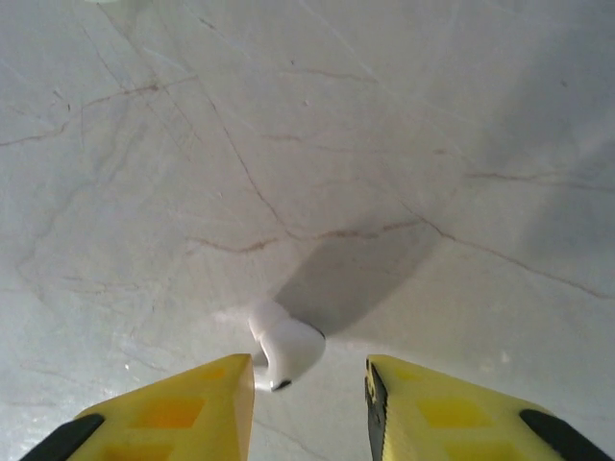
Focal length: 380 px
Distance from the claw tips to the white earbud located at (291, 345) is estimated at 0.5 inches.
